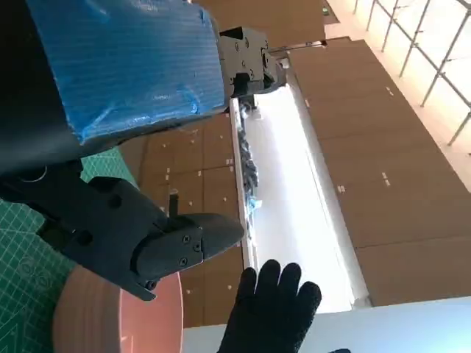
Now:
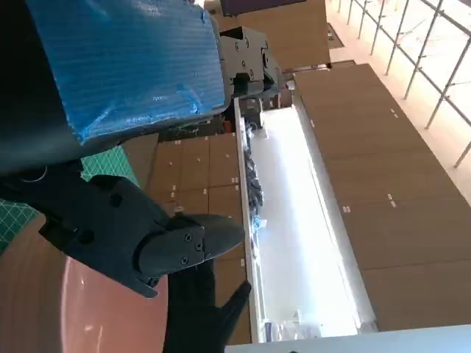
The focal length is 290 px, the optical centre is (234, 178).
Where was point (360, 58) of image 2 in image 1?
[355, 34]
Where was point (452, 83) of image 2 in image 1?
[449, 59]
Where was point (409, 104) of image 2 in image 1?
[405, 82]
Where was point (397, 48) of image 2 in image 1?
[393, 23]
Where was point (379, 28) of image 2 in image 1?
[375, 2]
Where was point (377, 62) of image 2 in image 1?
[373, 38]
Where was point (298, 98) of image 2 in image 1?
[292, 77]
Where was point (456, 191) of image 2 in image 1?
[450, 169]
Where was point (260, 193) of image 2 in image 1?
[255, 174]
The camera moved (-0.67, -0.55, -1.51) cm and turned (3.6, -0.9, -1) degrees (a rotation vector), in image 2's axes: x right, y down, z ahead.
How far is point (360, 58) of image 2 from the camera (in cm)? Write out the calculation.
Match in image 1: (355, 34)
Lens distortion: small
With the camera's turn undone = (355, 34) rotated by (-3.6, 0.9, 1) degrees = (359, 57)
Shift in x = 359 − 360 = -1 px, too small to triangulate
Depth by eye ≈ 363.2 cm
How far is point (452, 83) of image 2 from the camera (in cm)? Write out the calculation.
Match in image 1: (449, 59)
Lens distortion: small
With the camera's turn undone = (449, 59) rotated by (-3.6, 0.9, 1) degrees = (453, 82)
Shift in x = 453 − 452 = 1 px, too small to triangulate
Depth by eye ≈ 282.3 cm
